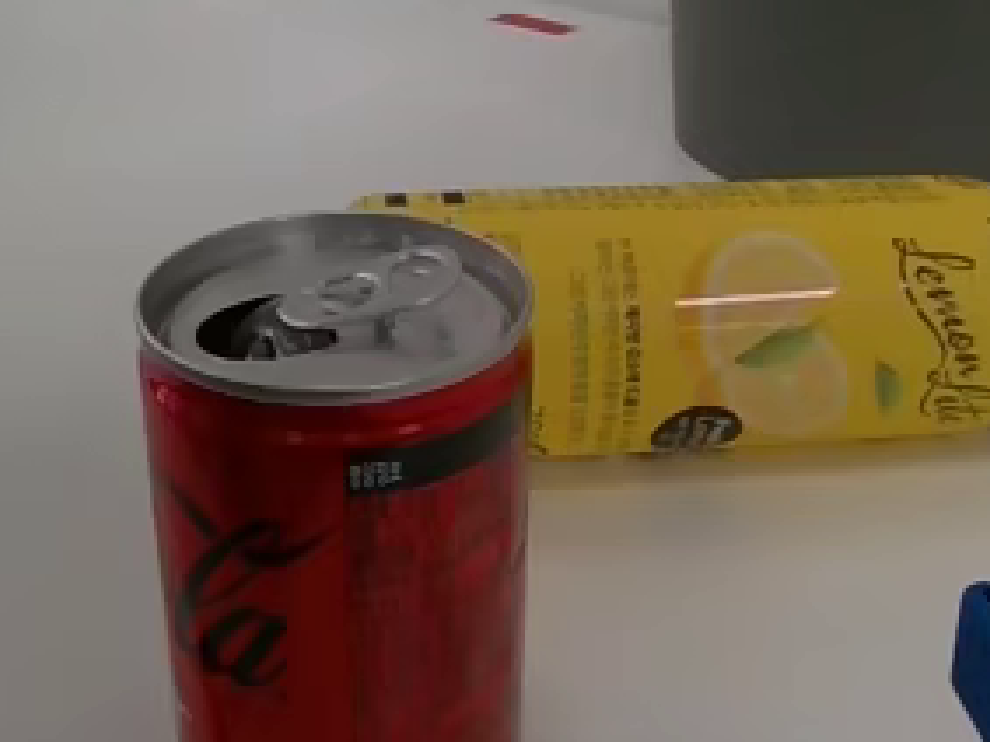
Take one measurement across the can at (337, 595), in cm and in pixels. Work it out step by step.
Actual size ≈ 4.8 cm
Edges: (166, 595), (522, 595)
Size in pixels = 522 - 166 = 356 px
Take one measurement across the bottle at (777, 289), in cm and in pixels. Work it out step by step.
Actual size ≈ 6.0 cm
Edges: (774, 184), (782, 443)
Size in pixels = sqrt((782 - 774)^2 + (443 - 184)^2) = 259 px
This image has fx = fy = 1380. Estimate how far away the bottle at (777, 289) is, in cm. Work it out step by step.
Depth = focal length * actual size / size in pixels = 1380 * 6.0 / 259 = 32.0 cm
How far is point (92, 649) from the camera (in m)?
0.273
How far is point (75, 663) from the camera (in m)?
0.270
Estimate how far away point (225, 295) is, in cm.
18.9
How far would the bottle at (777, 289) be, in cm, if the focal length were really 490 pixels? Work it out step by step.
Depth = focal length * actual size / size in pixels = 490 * 6.0 / 259 = 11.4 cm
